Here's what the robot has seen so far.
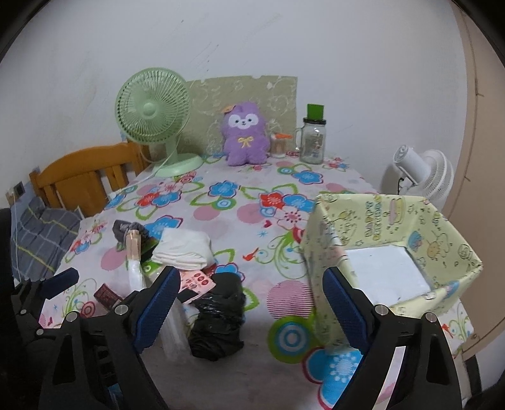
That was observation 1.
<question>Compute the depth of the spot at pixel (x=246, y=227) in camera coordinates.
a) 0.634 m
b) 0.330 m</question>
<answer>b)</answer>
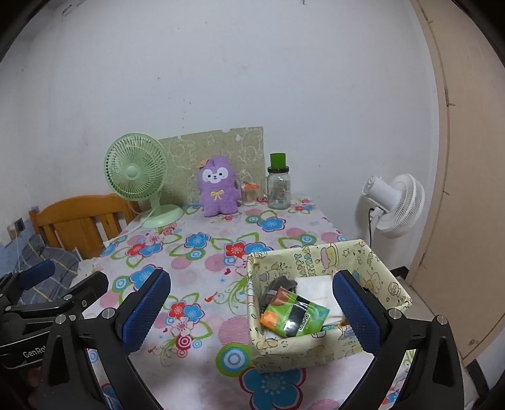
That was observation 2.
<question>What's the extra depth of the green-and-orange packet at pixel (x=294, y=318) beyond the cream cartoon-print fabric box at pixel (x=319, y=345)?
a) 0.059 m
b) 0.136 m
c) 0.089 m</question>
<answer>a)</answer>
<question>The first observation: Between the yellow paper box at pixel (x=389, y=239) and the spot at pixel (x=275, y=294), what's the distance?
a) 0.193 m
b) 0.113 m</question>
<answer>a)</answer>
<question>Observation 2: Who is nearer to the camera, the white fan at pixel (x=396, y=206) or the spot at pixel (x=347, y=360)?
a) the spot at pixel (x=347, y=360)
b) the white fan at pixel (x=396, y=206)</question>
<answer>a)</answer>
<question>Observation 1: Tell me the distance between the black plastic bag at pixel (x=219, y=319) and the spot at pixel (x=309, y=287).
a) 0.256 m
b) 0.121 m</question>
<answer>b)</answer>
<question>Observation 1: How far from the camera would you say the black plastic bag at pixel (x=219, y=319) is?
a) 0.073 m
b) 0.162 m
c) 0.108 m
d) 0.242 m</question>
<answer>b)</answer>
